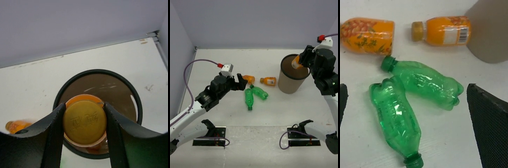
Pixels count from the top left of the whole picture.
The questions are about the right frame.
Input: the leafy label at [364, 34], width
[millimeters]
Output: I'd put it at 57 mm.
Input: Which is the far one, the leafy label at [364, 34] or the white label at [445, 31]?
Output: Probably the white label.
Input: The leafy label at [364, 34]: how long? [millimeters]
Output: Probably 85 mm.
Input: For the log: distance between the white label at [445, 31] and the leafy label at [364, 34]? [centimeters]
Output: That's roughly 16.1 cm.
